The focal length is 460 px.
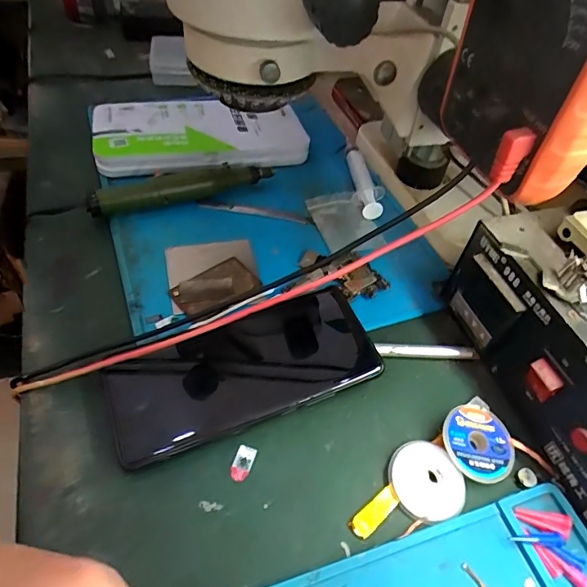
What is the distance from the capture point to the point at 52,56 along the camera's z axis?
59.8 cm

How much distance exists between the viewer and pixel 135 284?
0.338 metres

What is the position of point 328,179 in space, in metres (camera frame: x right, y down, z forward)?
(0.033, -0.109, 0.440)

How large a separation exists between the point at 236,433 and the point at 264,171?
0.799ft

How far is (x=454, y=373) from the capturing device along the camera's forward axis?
32.0 centimetres

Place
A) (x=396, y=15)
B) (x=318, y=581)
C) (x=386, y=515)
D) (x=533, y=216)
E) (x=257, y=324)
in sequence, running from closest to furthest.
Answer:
(x=318, y=581)
(x=386, y=515)
(x=533, y=216)
(x=396, y=15)
(x=257, y=324)

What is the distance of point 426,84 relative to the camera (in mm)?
321

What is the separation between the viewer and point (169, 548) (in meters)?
0.229

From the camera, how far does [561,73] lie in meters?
0.182

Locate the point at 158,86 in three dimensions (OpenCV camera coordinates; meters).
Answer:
(-0.155, -0.237, 0.530)

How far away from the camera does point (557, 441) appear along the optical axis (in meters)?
0.260

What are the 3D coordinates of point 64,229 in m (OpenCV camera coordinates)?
(-0.181, -0.051, 0.365)

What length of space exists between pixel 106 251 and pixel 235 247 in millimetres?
98

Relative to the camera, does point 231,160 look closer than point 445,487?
No

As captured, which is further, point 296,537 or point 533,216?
point 533,216

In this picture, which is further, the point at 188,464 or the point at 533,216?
the point at 533,216

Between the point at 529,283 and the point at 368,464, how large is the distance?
14.1cm

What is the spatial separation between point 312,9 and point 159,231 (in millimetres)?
208

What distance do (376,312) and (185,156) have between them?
8.80 inches

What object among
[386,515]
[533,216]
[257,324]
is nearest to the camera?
[386,515]

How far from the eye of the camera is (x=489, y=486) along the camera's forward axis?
10.32 inches

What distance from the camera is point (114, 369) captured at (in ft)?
0.948

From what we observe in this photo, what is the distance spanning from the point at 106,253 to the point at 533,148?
0.295 m
